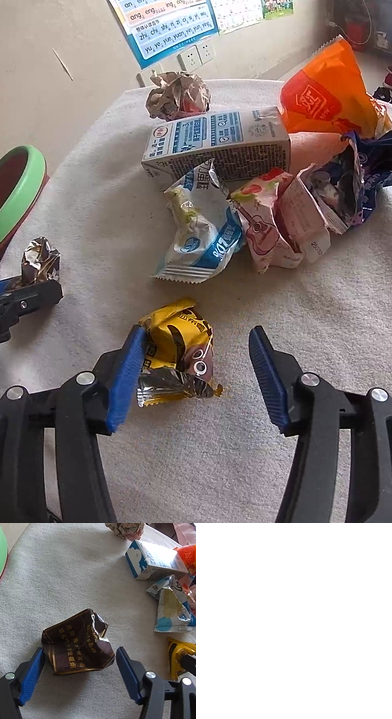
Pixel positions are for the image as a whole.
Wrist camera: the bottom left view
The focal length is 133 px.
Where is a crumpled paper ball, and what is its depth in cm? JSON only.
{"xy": [125, 523], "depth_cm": 17.0}
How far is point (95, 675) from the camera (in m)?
0.13
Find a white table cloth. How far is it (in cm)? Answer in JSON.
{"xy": [61, 566], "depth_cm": 16.1}
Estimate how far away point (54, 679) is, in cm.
11.8
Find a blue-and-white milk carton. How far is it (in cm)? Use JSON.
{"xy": [151, 562], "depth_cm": 15.0}
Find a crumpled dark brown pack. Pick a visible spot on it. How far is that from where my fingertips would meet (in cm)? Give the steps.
Where the fingertips would meet: at (81, 650), depth ~ 13.1 cm
Crumpled dark brown pack: at (78, 644), depth ~ 10.9 cm
Ahead = object depth - fingertip depth = 10.9 - 13.1 = -2.2 cm
Right of the fingertips ~ -0.3 cm
Down from the fingertips ~ -1.1 cm
Distance = sqrt(ahead**2 + right**2 + down**2) = sqrt((-2.2)**2 + (-0.3)**2 + (-1.1)**2) = 2.5 cm
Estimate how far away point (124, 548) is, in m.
0.20
